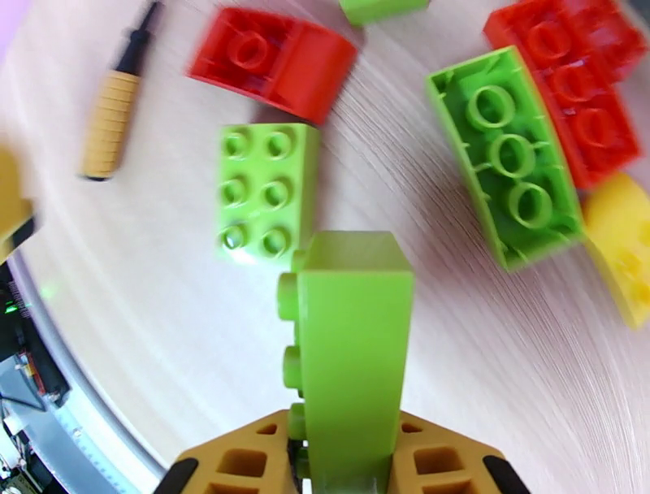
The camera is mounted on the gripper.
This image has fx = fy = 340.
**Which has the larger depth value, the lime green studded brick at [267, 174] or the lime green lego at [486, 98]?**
the lime green studded brick

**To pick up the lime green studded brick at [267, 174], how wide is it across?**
3.4 cm

